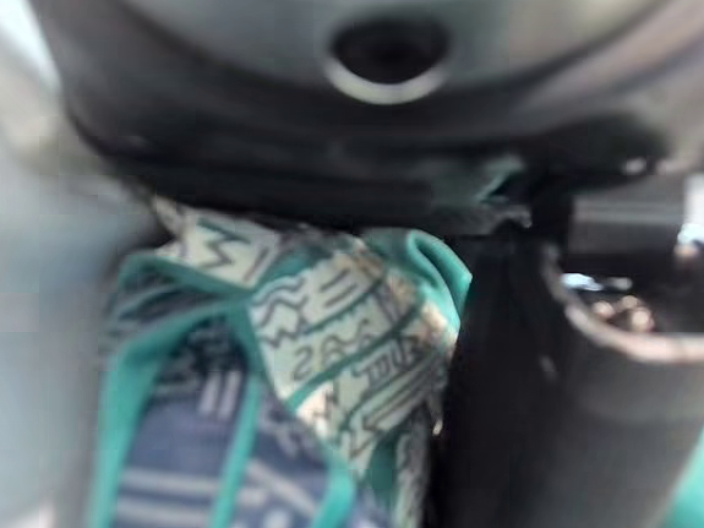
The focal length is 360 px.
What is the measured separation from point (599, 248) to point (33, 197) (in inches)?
3.80

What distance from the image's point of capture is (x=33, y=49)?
75 mm

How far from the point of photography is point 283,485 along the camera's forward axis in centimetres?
4.8

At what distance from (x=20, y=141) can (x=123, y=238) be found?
23 mm

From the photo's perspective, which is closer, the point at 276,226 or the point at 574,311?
the point at 574,311

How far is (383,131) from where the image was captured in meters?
0.051

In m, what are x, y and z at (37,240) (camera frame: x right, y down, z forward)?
(-0.058, -0.004, 0.070)

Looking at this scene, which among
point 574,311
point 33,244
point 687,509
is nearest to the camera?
point 574,311

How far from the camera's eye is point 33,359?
65mm

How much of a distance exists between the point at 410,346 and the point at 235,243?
4.1cm

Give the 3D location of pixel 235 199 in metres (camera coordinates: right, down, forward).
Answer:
(-0.022, -0.012, 0.071)

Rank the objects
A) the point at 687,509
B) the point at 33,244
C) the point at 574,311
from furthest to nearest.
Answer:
the point at 687,509 → the point at 33,244 → the point at 574,311

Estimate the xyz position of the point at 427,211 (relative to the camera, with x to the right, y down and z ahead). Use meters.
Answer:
(0.014, -0.009, 0.066)

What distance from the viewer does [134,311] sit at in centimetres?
6.2

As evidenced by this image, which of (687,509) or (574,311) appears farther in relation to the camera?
(687,509)

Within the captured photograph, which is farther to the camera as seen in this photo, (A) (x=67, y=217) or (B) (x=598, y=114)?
(A) (x=67, y=217)

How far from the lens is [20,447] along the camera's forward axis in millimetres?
61

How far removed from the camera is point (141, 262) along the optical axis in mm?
66

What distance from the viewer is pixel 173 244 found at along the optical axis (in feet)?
0.231

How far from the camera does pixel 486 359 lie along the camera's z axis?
0.058 metres

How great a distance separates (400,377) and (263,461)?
34mm

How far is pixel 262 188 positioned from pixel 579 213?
50mm
